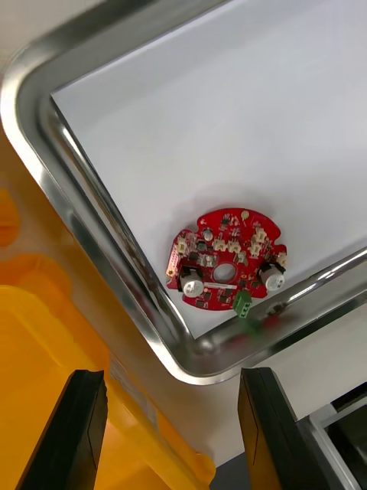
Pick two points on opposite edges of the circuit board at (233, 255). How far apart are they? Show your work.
Actual span ≈ 8.6 cm
Edges: (167, 278), (274, 242)
Span in the image = √((274 - 167)² + (278 - 242)²) = 113 px
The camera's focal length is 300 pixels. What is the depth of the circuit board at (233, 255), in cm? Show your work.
Distance from the camera = focal length · actual span / span in the image = 300 · 8.6 / 113 = 22.8 cm
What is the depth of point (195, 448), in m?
0.298
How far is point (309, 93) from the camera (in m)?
0.210
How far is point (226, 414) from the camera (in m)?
0.292
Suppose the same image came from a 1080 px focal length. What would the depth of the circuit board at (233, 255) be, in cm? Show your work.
Distance from the camera = focal length · actual span / span in the image = 1080 · 8.6 / 113 = 82.2 cm
